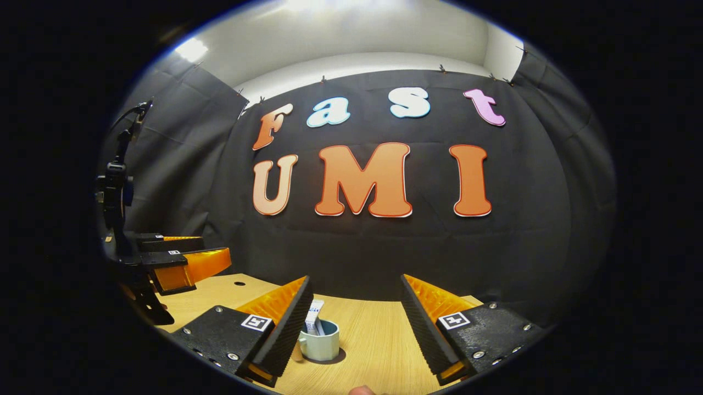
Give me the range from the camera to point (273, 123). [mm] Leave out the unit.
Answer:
894
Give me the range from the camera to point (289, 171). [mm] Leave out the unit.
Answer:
761
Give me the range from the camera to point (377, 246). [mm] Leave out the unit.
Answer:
595
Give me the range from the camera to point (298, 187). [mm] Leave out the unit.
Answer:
731
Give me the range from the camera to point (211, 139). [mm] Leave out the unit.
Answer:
790
